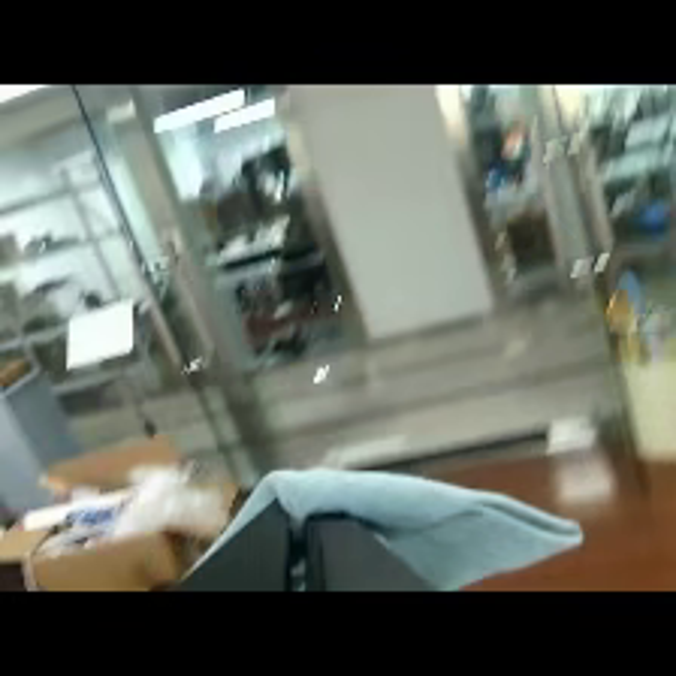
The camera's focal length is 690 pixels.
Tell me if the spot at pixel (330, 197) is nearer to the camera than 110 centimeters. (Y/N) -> N.
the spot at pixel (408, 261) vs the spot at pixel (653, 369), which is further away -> The spot at pixel (408, 261).
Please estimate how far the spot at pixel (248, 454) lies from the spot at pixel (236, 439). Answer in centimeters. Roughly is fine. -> Approx. 6 centimeters.
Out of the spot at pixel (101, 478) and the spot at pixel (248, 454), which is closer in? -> The spot at pixel (101, 478).
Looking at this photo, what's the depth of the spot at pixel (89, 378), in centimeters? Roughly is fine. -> Approx. 219 centimeters.
